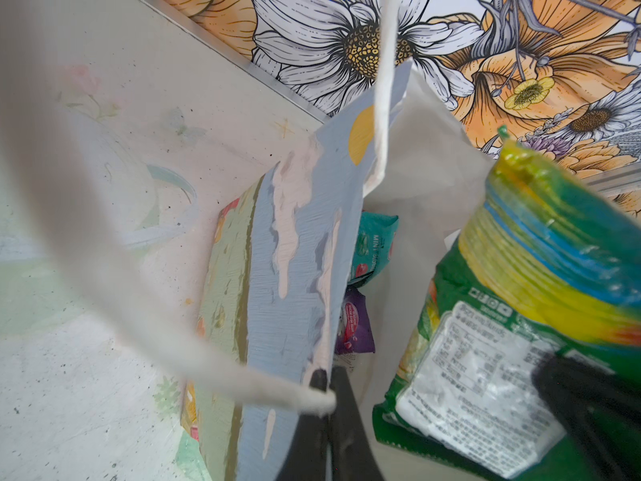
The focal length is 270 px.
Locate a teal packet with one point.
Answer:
[373, 245]

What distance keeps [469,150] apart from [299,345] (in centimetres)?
14.8

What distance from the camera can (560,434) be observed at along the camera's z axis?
10.9 centimetres

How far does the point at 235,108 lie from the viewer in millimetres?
370

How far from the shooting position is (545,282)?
94mm

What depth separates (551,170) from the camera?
0.086 meters

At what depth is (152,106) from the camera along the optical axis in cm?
30.8

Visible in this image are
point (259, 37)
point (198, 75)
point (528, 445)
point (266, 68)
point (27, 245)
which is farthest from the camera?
point (266, 68)

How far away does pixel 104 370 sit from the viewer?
0.804ft

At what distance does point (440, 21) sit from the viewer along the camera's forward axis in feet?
1.103

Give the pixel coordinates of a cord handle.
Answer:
(384, 104)

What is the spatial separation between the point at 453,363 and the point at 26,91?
1.275ft

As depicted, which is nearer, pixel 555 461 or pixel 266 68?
pixel 555 461

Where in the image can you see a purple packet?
[353,329]

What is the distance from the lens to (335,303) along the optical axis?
4.03 inches

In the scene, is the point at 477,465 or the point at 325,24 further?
the point at 325,24

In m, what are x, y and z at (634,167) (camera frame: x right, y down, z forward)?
(0.649, -0.140, 0.529)

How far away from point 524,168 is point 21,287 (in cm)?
34.0

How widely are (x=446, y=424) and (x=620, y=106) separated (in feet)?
1.943

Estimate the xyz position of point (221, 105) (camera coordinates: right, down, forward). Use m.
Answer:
(-0.130, -0.168, 0.359)
